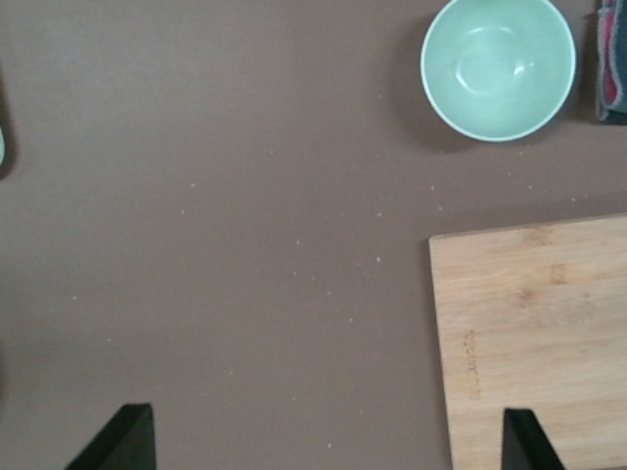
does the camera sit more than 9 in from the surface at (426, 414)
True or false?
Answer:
true
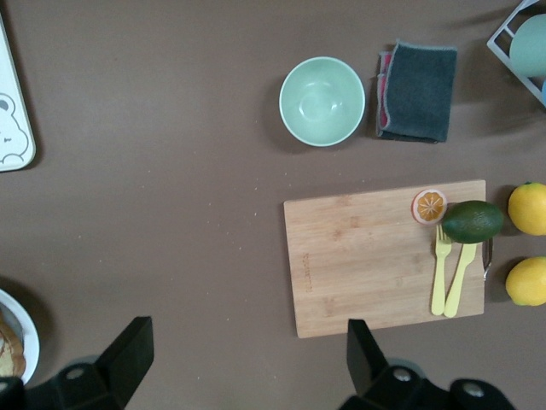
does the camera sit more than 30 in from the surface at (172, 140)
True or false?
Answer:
false
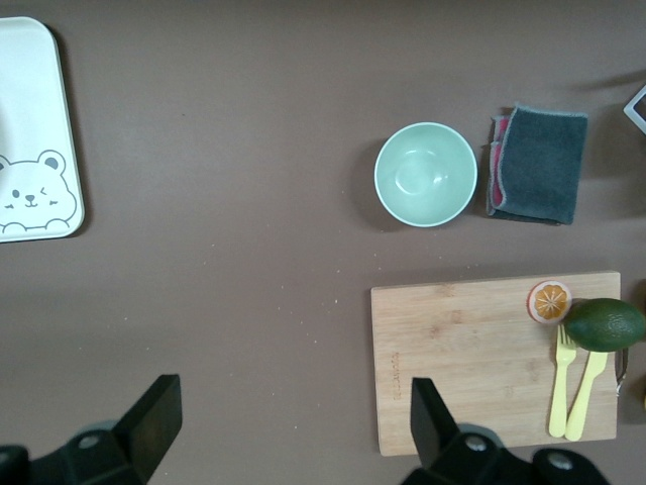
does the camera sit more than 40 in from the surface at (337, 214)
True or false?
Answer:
false
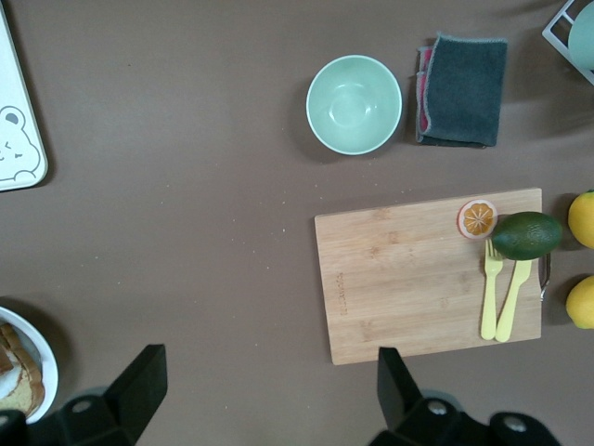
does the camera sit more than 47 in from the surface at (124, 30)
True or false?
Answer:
false
